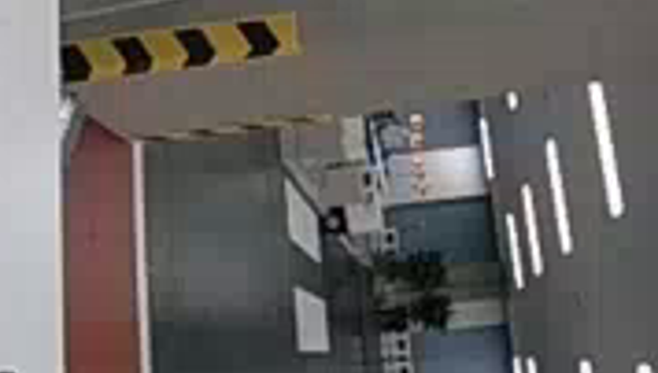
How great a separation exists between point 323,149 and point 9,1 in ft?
22.717

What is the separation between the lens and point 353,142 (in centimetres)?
822.6

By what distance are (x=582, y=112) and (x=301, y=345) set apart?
130.65 inches

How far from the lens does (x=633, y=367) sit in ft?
21.334

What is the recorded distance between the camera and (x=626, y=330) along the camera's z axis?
6.644 m

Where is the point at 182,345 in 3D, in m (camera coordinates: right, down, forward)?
(-0.653, 0.710, 3.610)

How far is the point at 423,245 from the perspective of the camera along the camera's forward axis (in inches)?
470.61

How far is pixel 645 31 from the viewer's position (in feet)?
8.124

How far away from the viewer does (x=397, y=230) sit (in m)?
12.180

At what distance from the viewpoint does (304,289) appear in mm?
7206

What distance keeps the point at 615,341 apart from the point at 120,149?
5.415 m

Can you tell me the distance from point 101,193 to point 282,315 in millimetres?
3403

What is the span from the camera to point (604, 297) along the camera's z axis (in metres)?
7.205

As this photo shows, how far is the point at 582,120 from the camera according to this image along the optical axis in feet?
24.257

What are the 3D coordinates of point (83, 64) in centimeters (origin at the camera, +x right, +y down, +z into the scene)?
(-72.8, -36.3, 237.4)

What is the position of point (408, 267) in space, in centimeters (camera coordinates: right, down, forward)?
(115.8, 117.9, 1173.8)
